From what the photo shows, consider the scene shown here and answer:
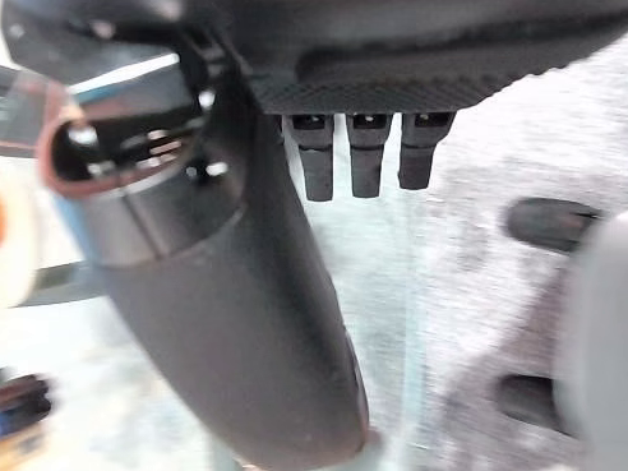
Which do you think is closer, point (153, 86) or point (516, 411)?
point (153, 86)

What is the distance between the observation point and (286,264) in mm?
75

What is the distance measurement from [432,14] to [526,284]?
57.5cm

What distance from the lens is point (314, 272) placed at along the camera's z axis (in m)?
0.084

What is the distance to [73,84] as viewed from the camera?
0.052 m

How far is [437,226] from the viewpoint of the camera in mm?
596

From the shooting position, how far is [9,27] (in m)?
0.049

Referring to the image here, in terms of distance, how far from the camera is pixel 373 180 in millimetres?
157

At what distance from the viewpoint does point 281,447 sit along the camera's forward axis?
0.328 feet

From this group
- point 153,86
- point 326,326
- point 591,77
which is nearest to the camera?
point 153,86

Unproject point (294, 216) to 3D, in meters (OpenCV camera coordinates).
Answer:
(-0.004, -0.004, 0.075)

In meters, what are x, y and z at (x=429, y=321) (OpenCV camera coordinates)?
(0.185, 0.137, 0.614)

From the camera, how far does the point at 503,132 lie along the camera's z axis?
546mm

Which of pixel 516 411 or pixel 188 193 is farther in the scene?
pixel 516 411

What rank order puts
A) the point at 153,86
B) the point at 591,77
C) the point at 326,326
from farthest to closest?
the point at 591,77 > the point at 326,326 > the point at 153,86

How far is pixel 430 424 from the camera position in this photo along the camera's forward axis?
2.057ft

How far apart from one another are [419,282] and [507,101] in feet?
0.990

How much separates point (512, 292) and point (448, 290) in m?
0.090

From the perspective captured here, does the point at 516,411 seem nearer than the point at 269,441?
No

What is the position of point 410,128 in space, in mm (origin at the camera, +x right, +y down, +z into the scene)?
(34, -37, 131)

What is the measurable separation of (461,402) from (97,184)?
2.153 feet

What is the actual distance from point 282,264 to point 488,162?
1.851ft

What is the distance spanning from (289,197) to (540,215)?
54.3cm
